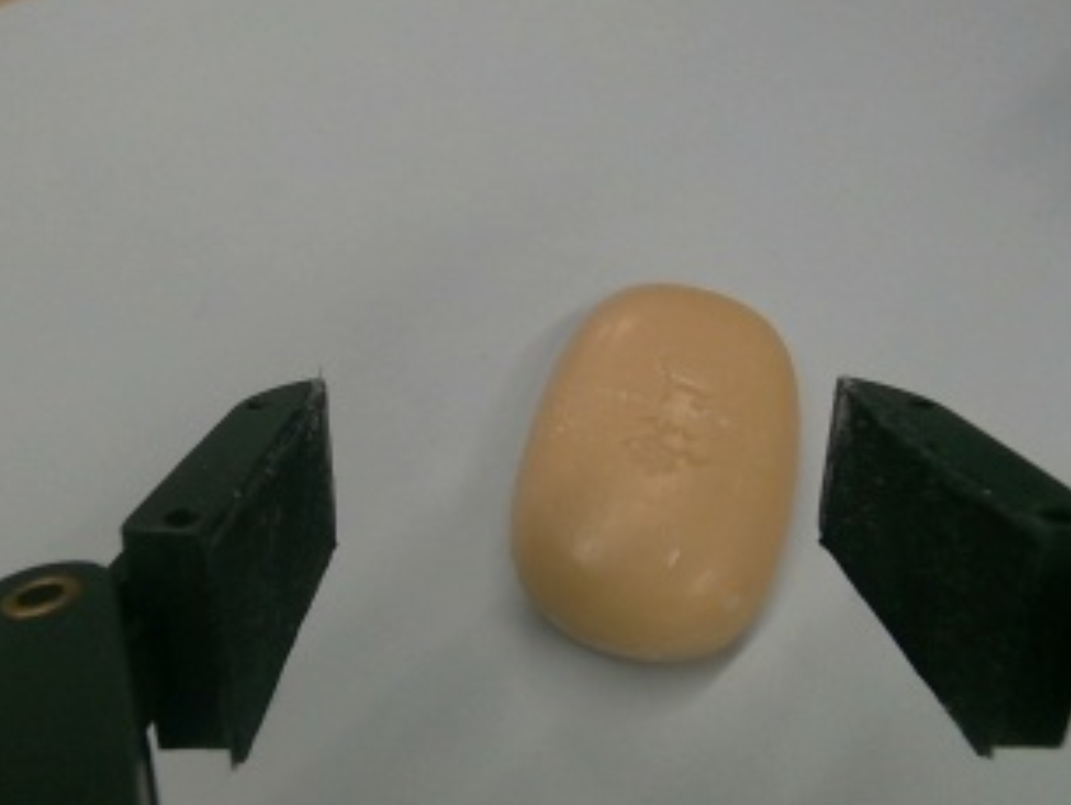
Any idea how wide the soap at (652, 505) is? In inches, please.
Something like 2.2 in.
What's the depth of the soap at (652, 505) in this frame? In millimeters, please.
About 151 mm.
